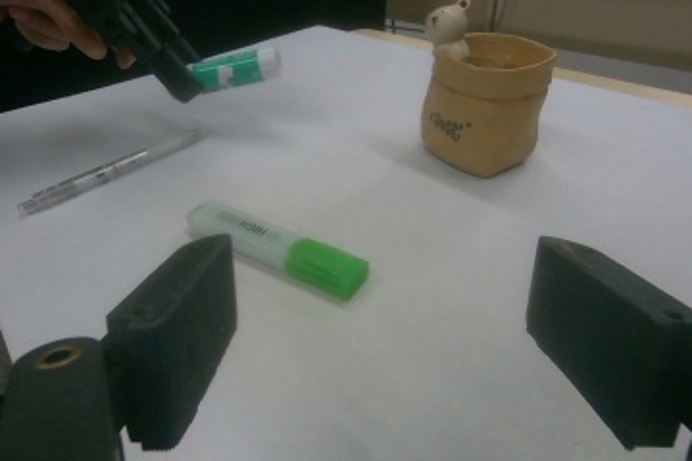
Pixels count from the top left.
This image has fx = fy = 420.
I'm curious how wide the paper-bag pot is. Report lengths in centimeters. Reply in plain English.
Approximately 7.4 cm.

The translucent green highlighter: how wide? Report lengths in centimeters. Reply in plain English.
Best guess: 2.1 cm.

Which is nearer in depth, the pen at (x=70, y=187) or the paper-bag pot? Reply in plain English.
The paper-bag pot is closest.

